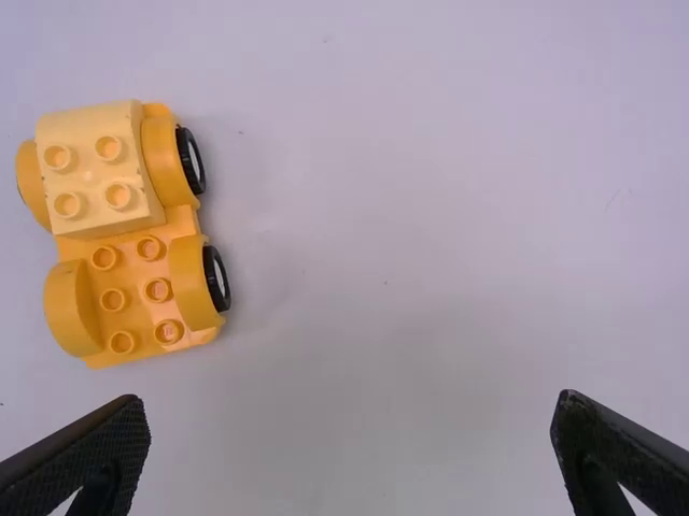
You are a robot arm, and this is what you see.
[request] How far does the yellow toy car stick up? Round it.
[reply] The yellow toy car rises 0.04 m from the table.
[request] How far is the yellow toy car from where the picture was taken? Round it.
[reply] Looking through the camera, the yellow toy car is about 0.14 m away.
